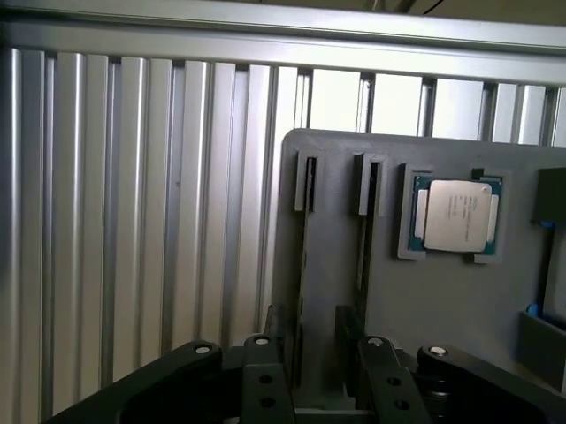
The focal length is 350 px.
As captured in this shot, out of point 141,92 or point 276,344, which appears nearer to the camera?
point 276,344

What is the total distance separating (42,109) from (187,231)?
12.2 cm

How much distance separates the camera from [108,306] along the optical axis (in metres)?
0.231

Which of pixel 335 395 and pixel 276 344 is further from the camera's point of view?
pixel 335 395

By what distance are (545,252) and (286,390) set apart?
219 mm

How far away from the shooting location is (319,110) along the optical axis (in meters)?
0.221

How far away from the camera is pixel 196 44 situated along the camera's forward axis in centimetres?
21.8

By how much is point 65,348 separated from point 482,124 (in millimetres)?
314

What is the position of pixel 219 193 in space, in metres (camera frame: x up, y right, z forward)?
(0.015, -0.040, 0.225)

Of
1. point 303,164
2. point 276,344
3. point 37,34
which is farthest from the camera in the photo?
point 37,34

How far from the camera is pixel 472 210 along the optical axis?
0.671 ft

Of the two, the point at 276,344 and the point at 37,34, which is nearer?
the point at 276,344

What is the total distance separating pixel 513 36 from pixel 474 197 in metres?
0.109

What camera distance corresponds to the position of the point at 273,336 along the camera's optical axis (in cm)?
11.3

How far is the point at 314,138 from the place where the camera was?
21.6 centimetres

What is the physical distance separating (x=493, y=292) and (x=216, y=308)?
0.181 meters

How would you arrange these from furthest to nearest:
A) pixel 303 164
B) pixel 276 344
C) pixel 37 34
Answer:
1. pixel 37 34
2. pixel 303 164
3. pixel 276 344

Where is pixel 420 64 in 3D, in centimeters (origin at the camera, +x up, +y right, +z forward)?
(9.6, 8.8, 22.0)

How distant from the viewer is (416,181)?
20.6 cm

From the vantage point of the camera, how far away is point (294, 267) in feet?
0.738

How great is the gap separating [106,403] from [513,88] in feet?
0.878

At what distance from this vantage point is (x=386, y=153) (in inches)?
8.48

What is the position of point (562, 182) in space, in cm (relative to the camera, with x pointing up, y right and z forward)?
(1.9, 16.1, 19.7)
